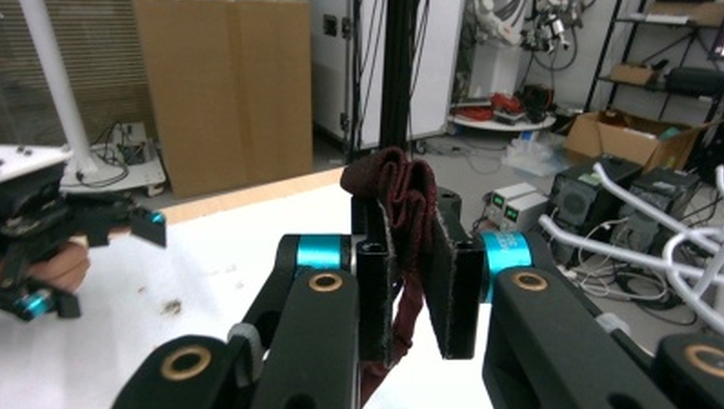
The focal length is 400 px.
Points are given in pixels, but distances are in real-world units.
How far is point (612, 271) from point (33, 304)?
1744mm

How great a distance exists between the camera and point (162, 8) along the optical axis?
157.0 cm

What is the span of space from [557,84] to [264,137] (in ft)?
8.31

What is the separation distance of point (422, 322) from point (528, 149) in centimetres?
251.4

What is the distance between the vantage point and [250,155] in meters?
2.02

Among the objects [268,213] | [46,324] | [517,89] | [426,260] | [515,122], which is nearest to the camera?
[426,260]

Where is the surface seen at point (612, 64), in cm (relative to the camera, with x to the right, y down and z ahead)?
(187.4, -105.0, 293.9)

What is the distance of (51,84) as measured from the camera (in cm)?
173.8

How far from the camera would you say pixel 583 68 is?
3069 millimetres

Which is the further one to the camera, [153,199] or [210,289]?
[153,199]

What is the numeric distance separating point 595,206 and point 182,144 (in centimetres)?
175.8

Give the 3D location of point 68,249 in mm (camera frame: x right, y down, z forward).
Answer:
(-266, 41, 355)

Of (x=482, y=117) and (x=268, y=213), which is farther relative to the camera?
(x=482, y=117)

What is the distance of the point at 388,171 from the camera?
0.353 feet

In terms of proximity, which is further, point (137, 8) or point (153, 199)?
point (153, 199)

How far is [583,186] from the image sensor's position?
1439 mm

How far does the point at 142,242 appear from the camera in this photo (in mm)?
528

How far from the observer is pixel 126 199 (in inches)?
15.03

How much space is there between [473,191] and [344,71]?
983 millimetres

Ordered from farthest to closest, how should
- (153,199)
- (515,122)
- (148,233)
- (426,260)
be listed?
(515,122) → (153,199) → (148,233) → (426,260)

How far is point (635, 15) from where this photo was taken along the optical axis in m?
2.55

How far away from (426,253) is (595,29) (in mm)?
3569

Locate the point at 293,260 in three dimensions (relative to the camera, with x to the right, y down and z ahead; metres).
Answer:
(-0.014, 0.012, 0.084)
